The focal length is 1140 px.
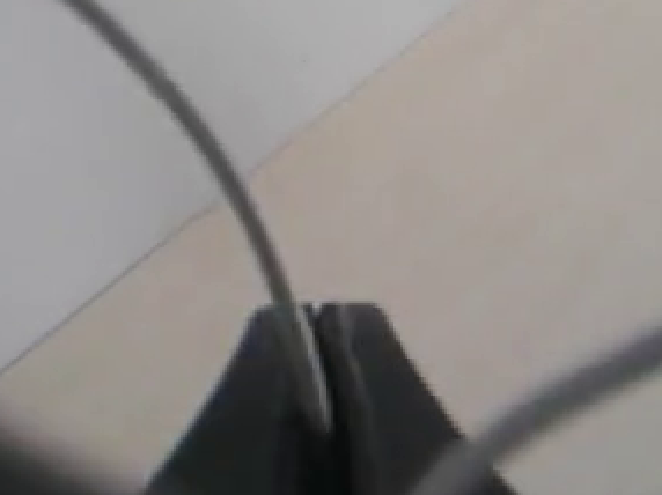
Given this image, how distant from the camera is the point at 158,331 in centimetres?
58.0

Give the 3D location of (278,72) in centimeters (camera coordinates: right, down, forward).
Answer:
(-2.8, -9.5, 61.7)

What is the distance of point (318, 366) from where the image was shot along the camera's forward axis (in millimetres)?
103

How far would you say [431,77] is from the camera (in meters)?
0.66

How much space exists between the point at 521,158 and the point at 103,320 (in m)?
0.23

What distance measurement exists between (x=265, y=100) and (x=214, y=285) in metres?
0.11

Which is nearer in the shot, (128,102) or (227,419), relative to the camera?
(227,419)

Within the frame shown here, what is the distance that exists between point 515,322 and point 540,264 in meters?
0.04

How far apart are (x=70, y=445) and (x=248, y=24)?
0.737 ft

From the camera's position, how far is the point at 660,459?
0.46m

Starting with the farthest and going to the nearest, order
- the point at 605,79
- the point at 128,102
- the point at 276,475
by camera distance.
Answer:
the point at 605,79
the point at 128,102
the point at 276,475

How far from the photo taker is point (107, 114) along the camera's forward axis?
555 mm

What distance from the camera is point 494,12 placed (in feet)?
2.24

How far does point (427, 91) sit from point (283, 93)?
8.5 centimetres

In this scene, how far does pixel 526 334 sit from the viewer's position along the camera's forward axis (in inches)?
20.50

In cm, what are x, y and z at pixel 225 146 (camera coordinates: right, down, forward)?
(-5.7, -5.4, 61.6)

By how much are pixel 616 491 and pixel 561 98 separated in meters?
0.23

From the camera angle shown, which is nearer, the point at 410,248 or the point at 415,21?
the point at 410,248

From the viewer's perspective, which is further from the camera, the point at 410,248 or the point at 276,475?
the point at 410,248

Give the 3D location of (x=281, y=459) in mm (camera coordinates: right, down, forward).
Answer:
(-4, 16, 88)

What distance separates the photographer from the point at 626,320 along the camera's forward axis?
51.1 cm

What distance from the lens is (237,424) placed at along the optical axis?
0.304 feet

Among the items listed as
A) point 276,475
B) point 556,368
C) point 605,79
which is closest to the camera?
point 276,475
